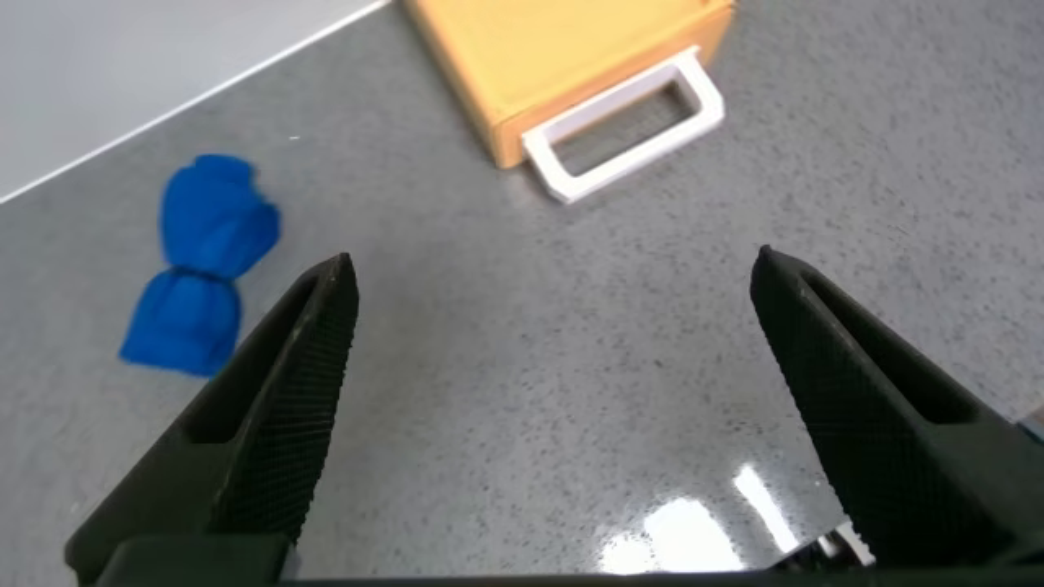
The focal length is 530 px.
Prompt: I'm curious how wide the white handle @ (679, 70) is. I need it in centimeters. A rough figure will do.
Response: 6 cm

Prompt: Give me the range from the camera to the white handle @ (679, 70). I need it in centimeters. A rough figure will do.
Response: 40 cm

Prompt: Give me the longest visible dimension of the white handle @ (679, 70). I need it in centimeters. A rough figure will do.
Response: 15 cm

